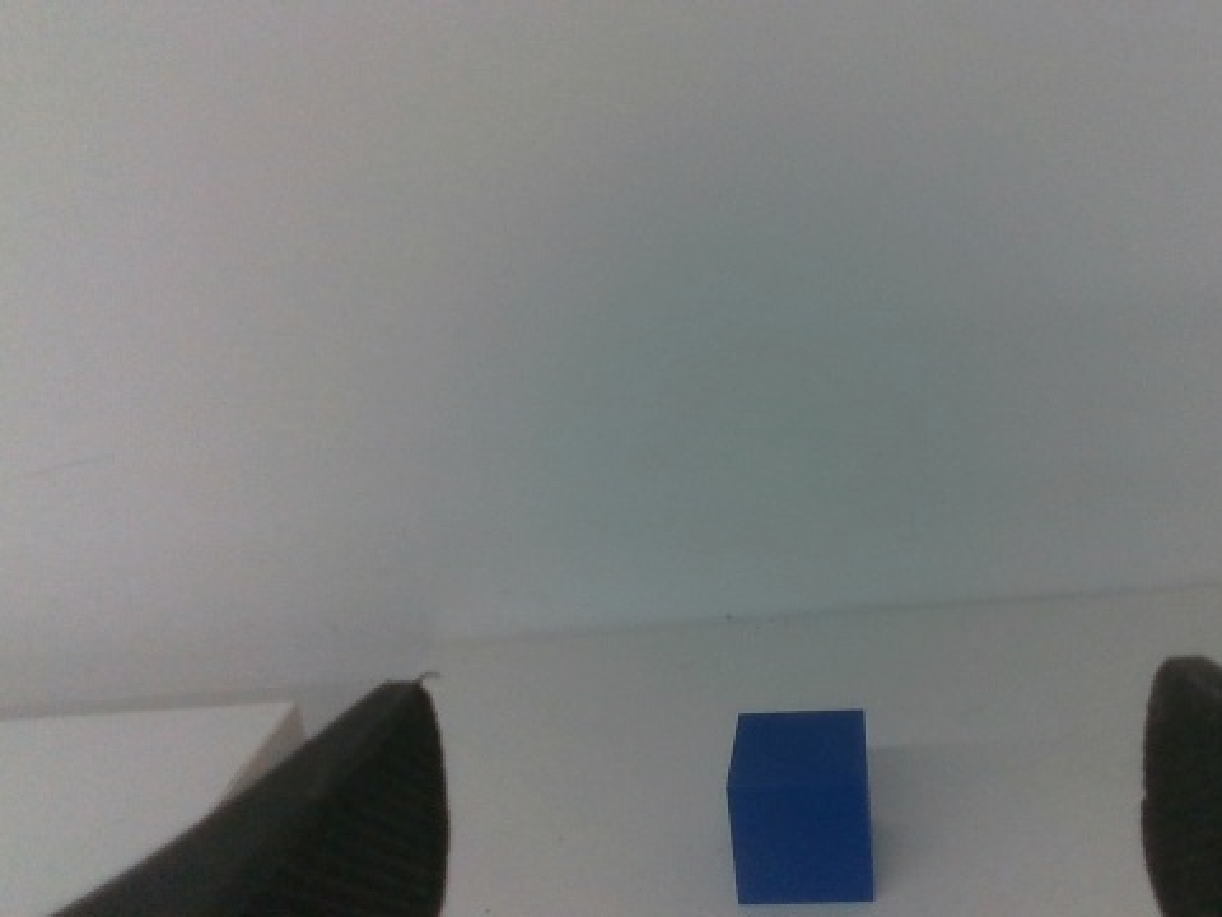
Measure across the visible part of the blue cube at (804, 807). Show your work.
Real size ~ 5.0 cm
Endpoints: (729, 810), (869, 805)
Size in pixels = sqrt((869 - 729)**2 + (810 - 805)**2) = 140 px
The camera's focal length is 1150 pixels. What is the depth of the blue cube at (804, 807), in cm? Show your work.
Distance = focal length * real size / size in pixels = 1150 * 5.0 / 140 = 41.1 cm
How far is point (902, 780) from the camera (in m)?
0.502
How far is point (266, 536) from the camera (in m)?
0.644
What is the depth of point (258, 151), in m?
0.580
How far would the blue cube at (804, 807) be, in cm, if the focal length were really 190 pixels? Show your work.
Distance = focal length * real size / size in pixels = 190 * 5.0 / 140 = 6.8 cm
